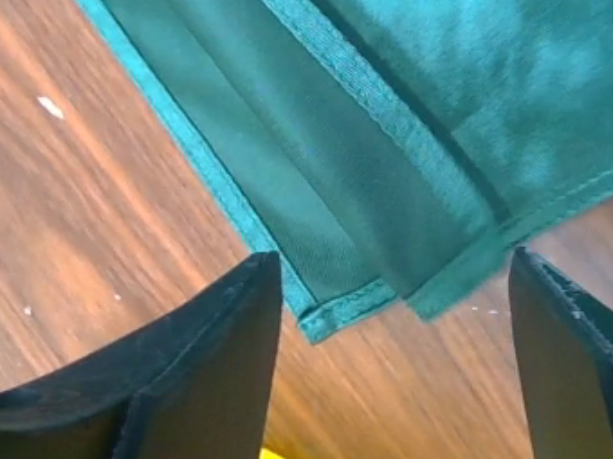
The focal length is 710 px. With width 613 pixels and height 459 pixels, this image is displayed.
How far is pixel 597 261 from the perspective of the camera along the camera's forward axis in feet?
0.549

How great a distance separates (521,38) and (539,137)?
0.077 feet

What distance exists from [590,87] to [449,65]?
0.033m

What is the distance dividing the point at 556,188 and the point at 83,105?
14.1 cm

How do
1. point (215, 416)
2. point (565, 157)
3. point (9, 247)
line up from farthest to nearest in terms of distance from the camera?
point (9, 247)
point (565, 157)
point (215, 416)

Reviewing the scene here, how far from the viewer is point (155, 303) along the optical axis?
0.246 m

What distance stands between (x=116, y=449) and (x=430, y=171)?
0.122 m

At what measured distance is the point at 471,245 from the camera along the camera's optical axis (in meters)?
0.180

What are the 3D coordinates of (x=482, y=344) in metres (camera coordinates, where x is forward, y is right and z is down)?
(0.194, 0.049, 0.032)

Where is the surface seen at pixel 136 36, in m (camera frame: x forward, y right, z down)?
(0.200, -0.047, -0.053)

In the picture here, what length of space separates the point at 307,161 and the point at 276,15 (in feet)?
0.128

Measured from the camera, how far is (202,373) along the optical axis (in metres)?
0.095

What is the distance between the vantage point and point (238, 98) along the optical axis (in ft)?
0.632

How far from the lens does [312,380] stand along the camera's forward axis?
22.9 cm

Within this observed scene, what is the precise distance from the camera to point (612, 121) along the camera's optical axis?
0.150 meters

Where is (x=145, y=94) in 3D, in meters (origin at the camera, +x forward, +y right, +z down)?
(0.206, -0.045, -0.039)

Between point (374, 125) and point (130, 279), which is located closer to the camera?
point (374, 125)

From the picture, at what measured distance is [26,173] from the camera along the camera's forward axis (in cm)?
24.6

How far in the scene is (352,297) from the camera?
200 mm

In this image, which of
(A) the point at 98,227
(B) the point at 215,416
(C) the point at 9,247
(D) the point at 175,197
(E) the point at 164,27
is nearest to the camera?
(B) the point at 215,416

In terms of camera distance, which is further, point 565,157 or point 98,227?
point 98,227

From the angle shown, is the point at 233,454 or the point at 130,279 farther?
the point at 130,279
